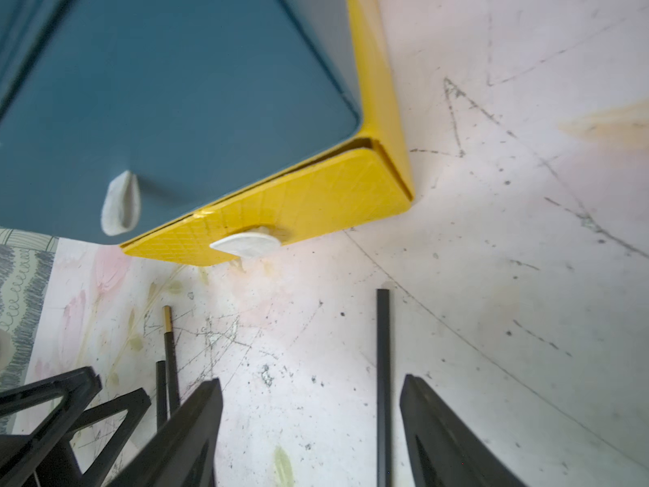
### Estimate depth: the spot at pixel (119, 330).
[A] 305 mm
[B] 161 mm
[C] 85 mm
[A] 305 mm

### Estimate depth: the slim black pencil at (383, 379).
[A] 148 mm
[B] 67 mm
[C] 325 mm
[A] 148 mm

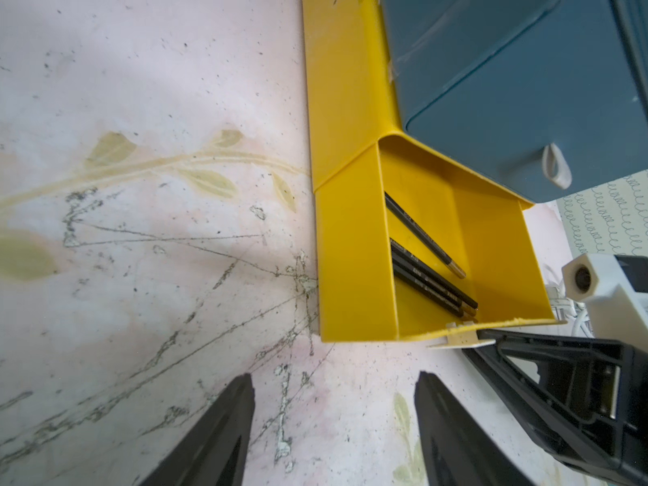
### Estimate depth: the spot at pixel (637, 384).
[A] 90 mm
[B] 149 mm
[B] 149 mm

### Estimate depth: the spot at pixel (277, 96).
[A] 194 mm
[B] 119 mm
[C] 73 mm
[A] 194 mm

